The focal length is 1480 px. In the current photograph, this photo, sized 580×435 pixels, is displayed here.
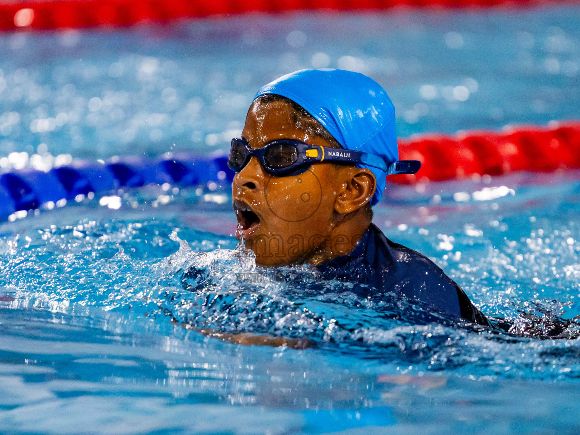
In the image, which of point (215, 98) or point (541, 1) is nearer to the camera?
point (215, 98)

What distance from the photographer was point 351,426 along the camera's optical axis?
120 inches

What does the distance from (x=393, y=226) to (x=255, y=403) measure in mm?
4216

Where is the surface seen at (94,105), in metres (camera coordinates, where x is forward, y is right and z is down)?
(11.61, -1.53, -0.88)

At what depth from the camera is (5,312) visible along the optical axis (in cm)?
435

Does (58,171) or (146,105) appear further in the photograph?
(146,105)

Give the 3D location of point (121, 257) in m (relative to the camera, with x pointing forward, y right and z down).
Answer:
(5.49, -0.62, 0.15)

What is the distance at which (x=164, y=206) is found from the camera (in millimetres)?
7767

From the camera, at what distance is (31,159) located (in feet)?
30.5

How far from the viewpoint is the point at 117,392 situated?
11.1 feet

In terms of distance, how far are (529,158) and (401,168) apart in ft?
16.0

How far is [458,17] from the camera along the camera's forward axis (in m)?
16.7

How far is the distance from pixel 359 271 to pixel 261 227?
32cm

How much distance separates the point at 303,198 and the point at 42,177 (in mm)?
4061

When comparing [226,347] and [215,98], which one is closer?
[226,347]

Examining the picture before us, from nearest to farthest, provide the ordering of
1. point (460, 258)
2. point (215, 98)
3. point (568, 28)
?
point (460, 258) < point (215, 98) < point (568, 28)

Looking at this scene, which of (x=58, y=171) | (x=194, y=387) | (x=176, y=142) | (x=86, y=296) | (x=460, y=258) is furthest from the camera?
(x=176, y=142)

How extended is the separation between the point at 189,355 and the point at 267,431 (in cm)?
85

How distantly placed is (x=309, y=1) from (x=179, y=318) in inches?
492

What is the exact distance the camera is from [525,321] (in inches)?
188

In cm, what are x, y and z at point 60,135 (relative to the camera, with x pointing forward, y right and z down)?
(1033, -161, -57)

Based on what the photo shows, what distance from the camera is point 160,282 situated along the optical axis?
471cm

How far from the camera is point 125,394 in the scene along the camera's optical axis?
337 centimetres
